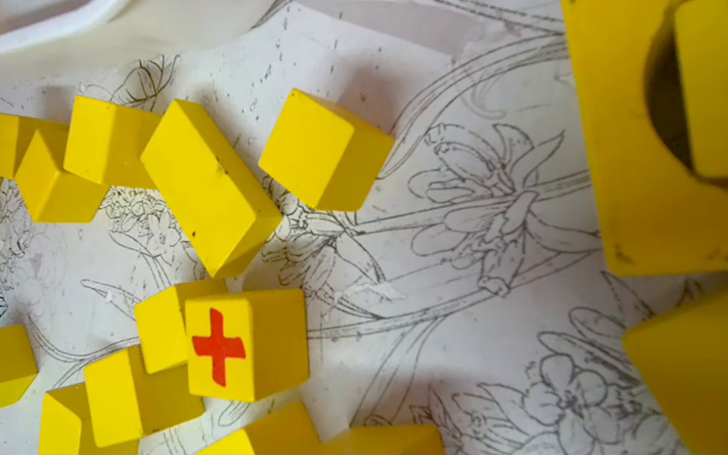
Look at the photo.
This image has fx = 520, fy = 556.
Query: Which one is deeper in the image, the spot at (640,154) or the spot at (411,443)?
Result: spot at (411,443)
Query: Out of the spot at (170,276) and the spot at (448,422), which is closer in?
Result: spot at (448,422)
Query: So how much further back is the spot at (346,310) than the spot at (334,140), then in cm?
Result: 2.7
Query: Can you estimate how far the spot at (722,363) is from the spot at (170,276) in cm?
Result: 17.6
